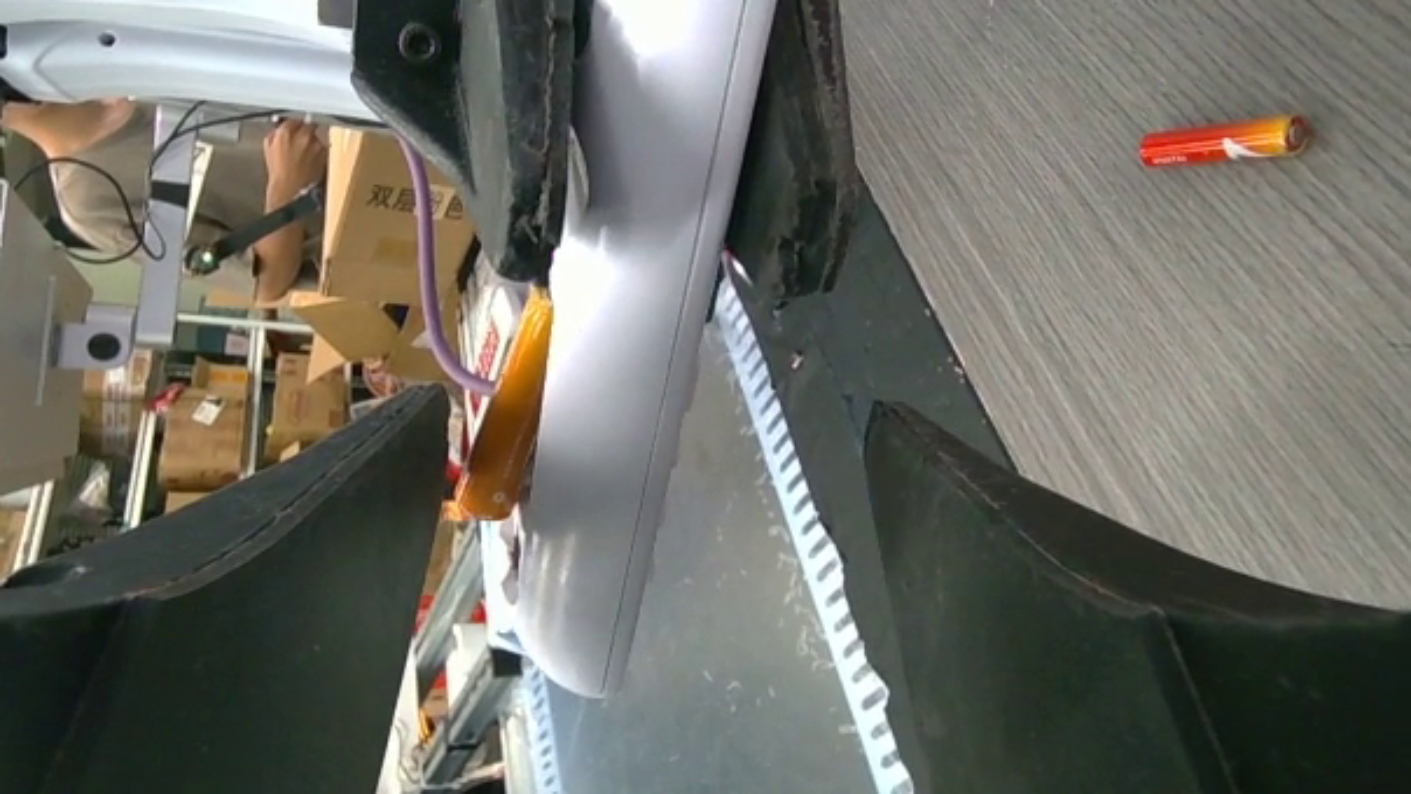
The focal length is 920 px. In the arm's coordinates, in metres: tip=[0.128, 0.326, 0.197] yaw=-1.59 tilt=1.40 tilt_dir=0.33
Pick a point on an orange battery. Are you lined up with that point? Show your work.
Orange battery: at (1262, 138)
Going straight down, the gripper lands at: (654, 406)
Offset right in the image ≈ 0.013 m
Offset up in the image ≈ 0.084 m
Image right, in the arm's axes = (cos(yaw), sin(yaw)) = (cos(-1.59), sin(-1.59)) = (-0.019, -1.000)
Image up, in the arm's axes = (-sin(yaw), cos(yaw)) = (1.000, -0.019)
Move = offset right × image right + offset up × image up = 0.013 × (-0.019, -1.000) + 0.084 × (1.000, -0.019) = (0.084, -0.015) m
Goal = tip + move = (0.128, 0.326) + (0.084, -0.015) = (0.212, 0.311) m
Distance to move = √(0.084² + (-0.015)²) = 0.085 m
Lined up (within 0.02 m)? 0.085 ≥ 0.02, so no
